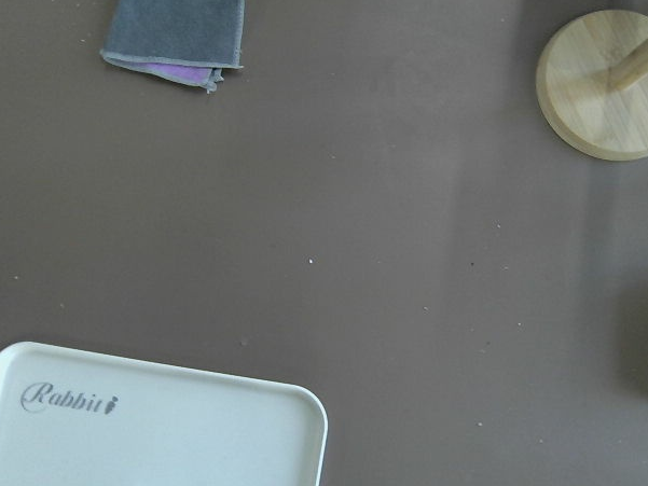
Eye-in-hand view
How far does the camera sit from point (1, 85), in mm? 498 mm.
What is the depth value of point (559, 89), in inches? 18.5 in.
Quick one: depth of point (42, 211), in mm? 479 mm.
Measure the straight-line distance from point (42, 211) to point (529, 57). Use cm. 49.5 cm.
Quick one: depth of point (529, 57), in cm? 48.8 cm.
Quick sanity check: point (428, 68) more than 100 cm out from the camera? Nope.
